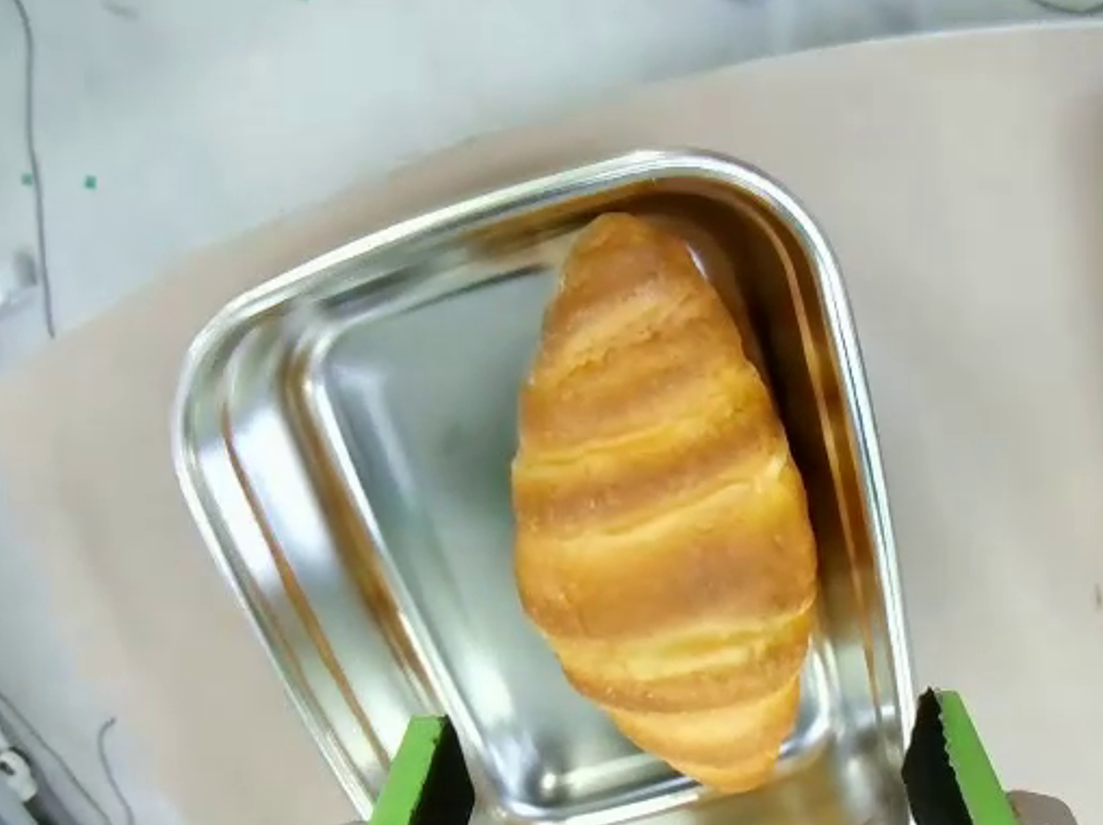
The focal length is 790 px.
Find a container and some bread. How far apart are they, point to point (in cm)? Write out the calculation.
Container: pixel (343, 425), depth ≈ 18.5 cm
Bread: pixel (666, 570), depth ≈ 15.8 cm
Difference in the image plane ≈ 8.5 cm
Depth difference = 18.5 - 15.8 = 2.7 cm
Distance = √(difference in the image plane² + depth difference²) = √(8.5² + 2.7²) = 8.9 cm
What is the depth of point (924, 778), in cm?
12.2
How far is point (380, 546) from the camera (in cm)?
19.8
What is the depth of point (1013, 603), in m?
0.22
